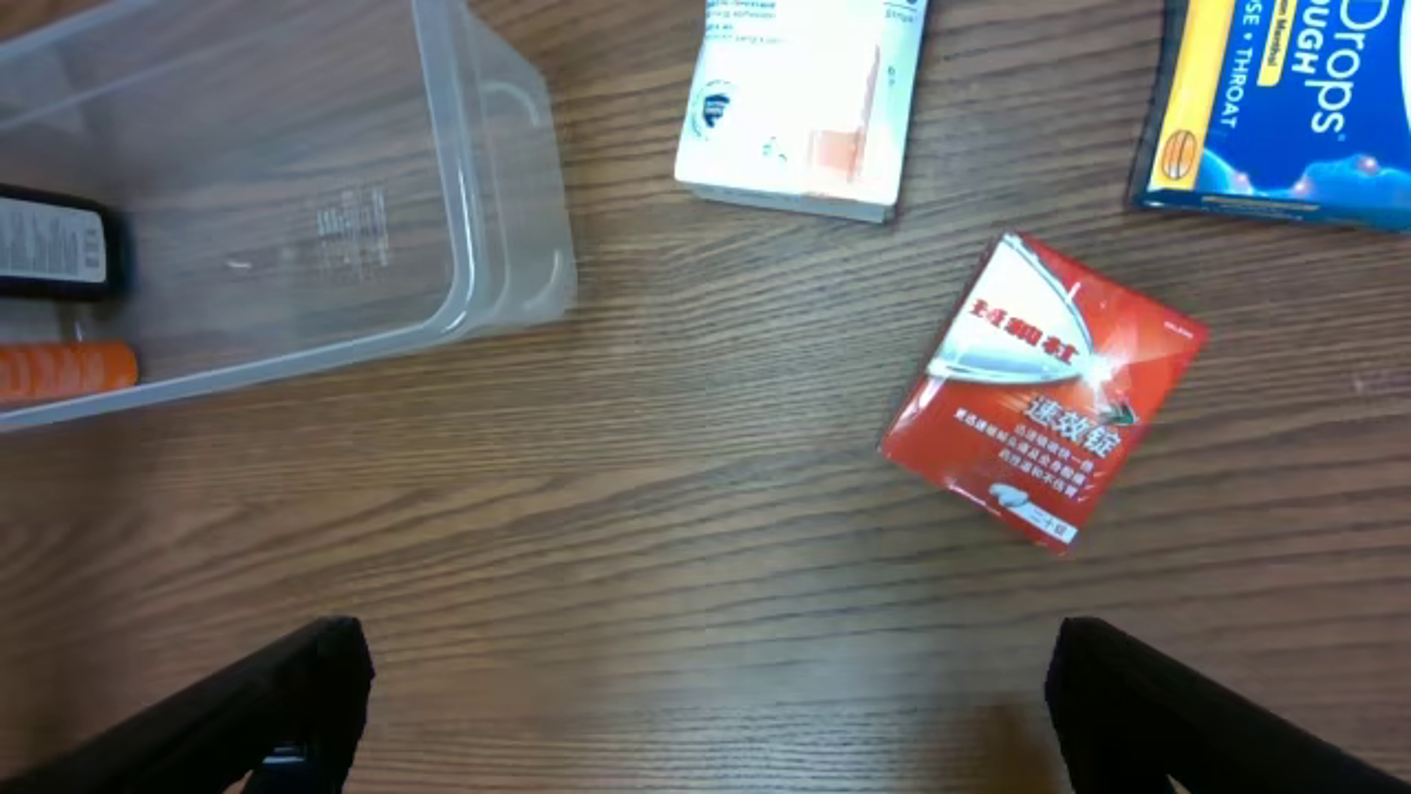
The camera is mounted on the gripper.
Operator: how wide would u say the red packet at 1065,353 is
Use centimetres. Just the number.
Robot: 7.1
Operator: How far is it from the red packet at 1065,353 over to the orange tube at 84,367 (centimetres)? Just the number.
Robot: 43.9
